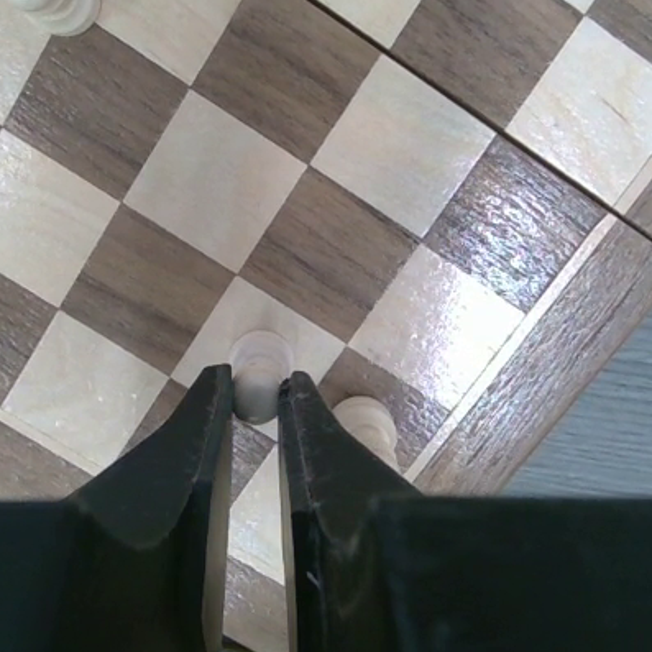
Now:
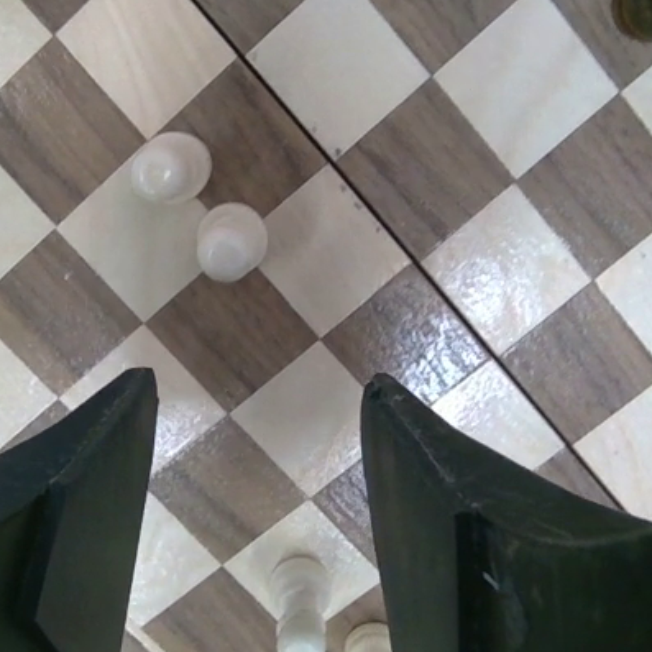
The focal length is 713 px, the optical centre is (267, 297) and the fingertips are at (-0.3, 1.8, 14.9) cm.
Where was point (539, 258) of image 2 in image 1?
out of view
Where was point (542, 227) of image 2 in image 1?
out of view
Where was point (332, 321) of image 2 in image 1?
[197, 62]
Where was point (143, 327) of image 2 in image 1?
[3, 131]
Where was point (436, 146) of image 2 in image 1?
out of view
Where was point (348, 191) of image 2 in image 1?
out of view
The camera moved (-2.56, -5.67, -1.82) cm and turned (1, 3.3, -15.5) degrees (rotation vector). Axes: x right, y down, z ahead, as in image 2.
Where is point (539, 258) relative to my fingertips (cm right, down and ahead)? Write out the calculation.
Same point in image 1: out of view, so can't triangulate
Depth by eye ≈ 16.6 cm
Right of the camera = (x - centre x) * depth / focal length = (539 - 267) * 16.6 / 713 = 6.3 cm
Down from the camera = (y - centre y) * depth / focal length = (258 - 297) * 16.6 / 713 = -0.9 cm
Offset = (right, down, depth) - fingertips = (6.3, -0.9, 16.6) - (-0.3, 1.8, 14.9) = (6.6, -2.7, 1.7) cm
If I closed now, would that point be between the fingertips? no
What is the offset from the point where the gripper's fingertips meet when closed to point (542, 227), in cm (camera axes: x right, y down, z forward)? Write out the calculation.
Same point in image 1: out of view, so can't triangulate
Depth by eye ≈ 16.4 cm
Right of the camera = (x - centre x) * depth / focal length = (542 - 267) * 16.4 / 713 = 6.3 cm
Down from the camera = (y - centre y) * depth / focal length = (227 - 297) * 16.4 / 713 = -1.6 cm
Offset = (right, down, depth) - fingertips = (6.3, -1.6, 16.4) - (-0.3, 1.8, 14.9) = (6.6, -3.4, 1.5) cm
If I closed now, would that point be between the fingertips? no
